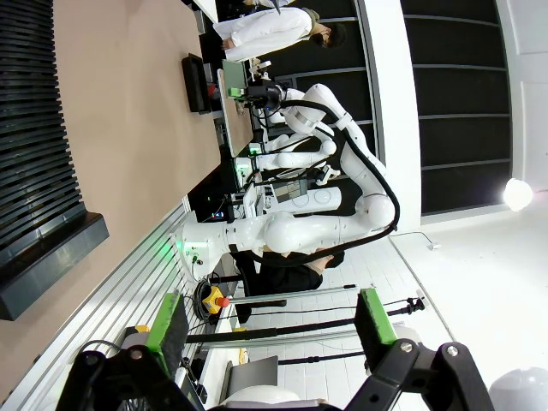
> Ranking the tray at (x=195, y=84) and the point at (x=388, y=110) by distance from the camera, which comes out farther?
point at (x=388, y=110)
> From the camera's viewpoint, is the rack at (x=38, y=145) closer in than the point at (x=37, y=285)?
No.
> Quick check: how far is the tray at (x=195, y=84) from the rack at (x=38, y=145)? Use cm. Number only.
73
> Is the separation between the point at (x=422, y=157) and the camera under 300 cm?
No.
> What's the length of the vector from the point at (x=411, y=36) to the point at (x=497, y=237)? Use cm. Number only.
352
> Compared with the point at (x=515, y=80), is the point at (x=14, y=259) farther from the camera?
No.
